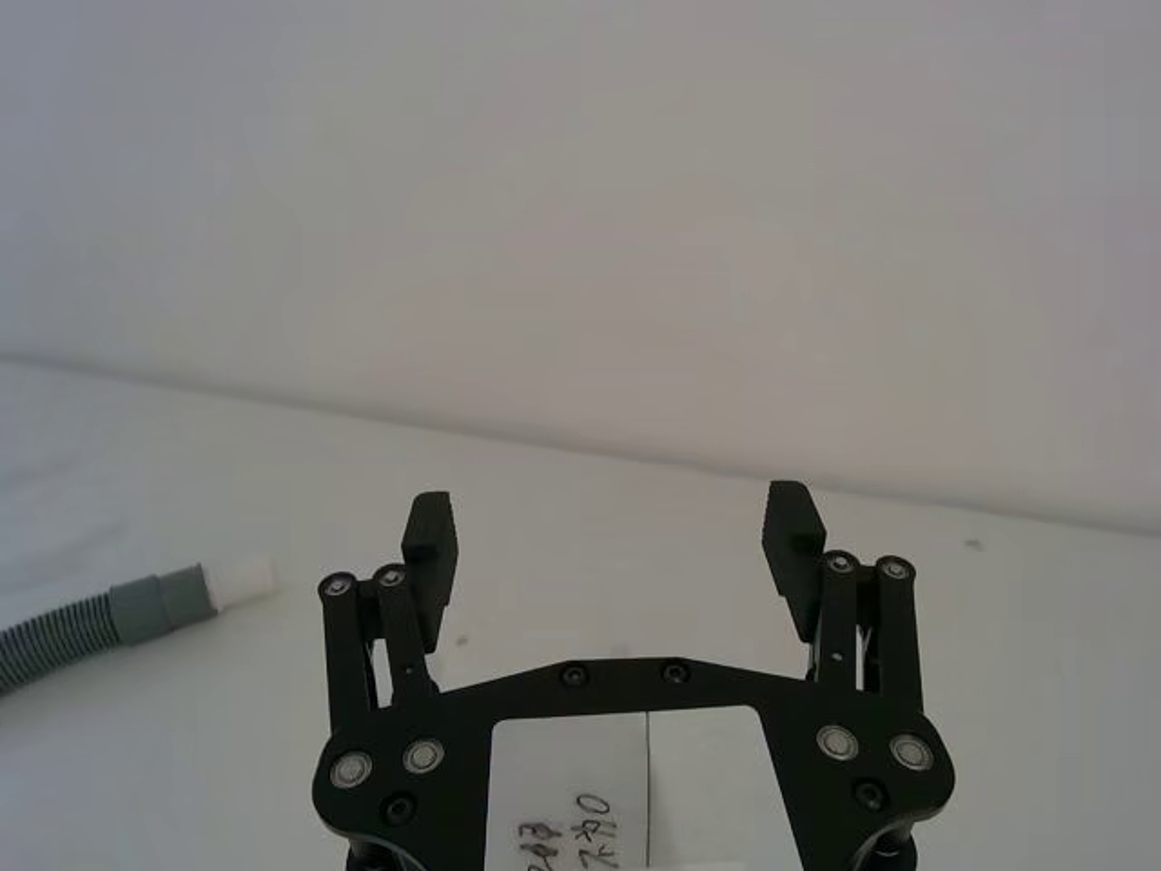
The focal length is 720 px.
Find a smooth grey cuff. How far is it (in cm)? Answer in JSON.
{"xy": [151, 606], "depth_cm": 34.9}
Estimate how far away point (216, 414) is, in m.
0.531
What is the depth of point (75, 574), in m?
0.403
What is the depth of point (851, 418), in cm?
47.4
